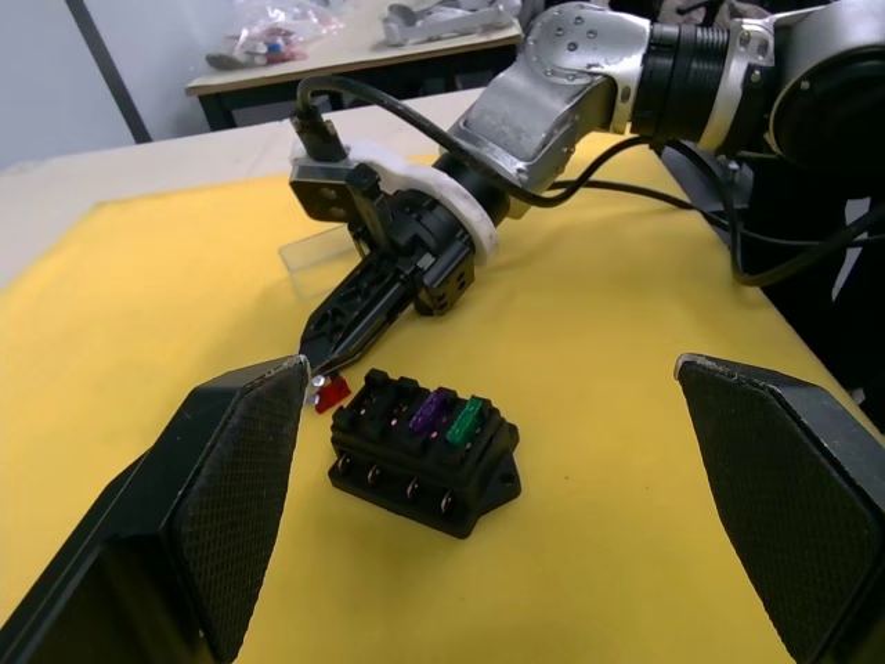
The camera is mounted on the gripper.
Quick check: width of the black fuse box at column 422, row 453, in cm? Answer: Best guess: 5.0 cm.
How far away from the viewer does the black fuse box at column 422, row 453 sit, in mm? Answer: That's 194 mm.
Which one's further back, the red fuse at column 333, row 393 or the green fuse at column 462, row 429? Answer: Looks like the red fuse.
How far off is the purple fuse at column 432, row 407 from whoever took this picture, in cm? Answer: It's 20.1 cm away.
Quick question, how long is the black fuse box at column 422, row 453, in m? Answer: That's around 0.075 m.
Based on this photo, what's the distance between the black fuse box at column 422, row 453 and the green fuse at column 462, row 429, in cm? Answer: I'd say 1.8 cm.
